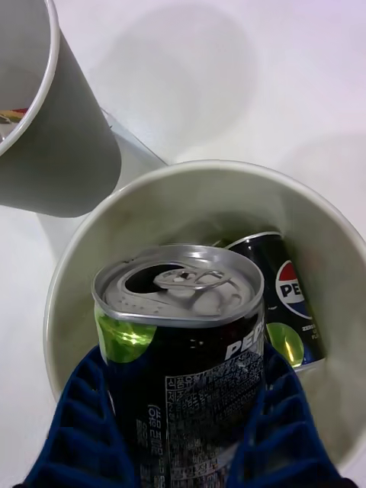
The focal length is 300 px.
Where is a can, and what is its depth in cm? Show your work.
Position in the image: (290, 324)
Endpoints: (251, 235), (311, 365)
Apparent size = √((311 - 251)² + (365 - 235)²) = 143 px
Actual size ≈ 10.2 cm
Depth = focal length × actual size / apparent size = 300 × 10.2 / 143 = 21.4 cm
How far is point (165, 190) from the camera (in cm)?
21.5
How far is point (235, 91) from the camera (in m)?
0.424
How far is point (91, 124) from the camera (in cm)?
30.8
